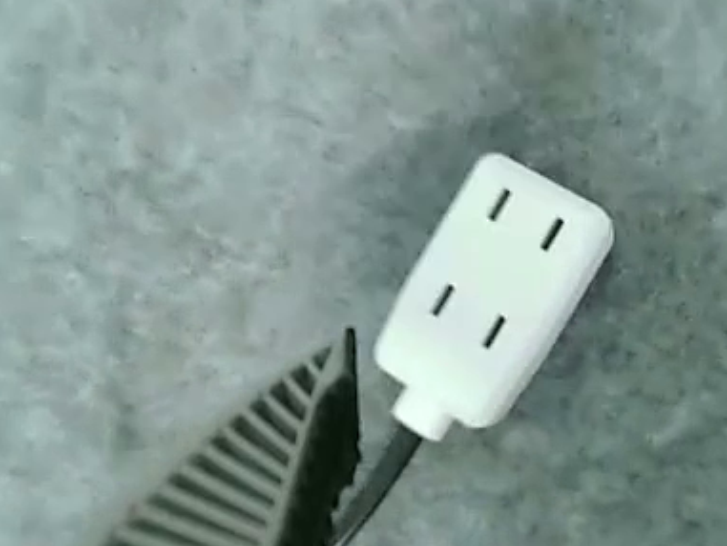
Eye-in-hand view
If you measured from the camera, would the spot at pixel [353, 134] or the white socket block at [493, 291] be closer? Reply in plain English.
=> The white socket block at [493, 291] is closest.
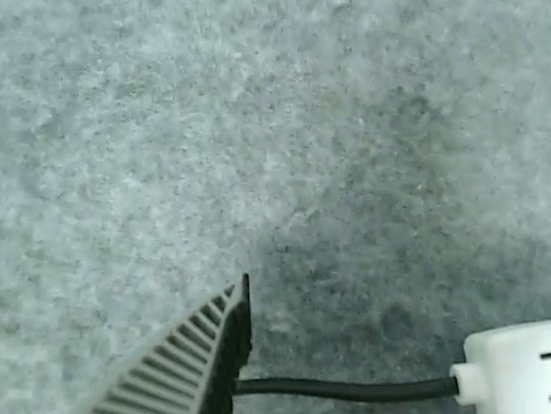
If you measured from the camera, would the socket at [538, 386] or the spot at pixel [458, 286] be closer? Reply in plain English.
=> The socket at [538, 386] is closest.
